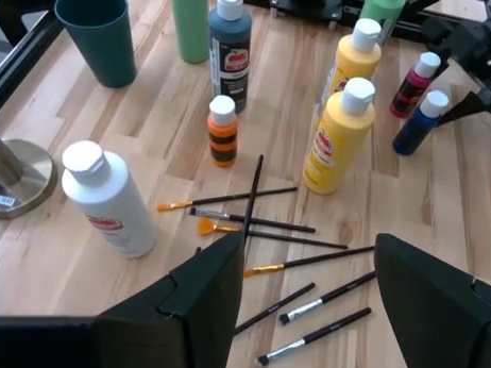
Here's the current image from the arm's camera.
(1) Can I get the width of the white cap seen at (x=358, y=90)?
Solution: about 3 cm
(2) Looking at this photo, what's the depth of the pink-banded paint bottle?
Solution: about 47 cm
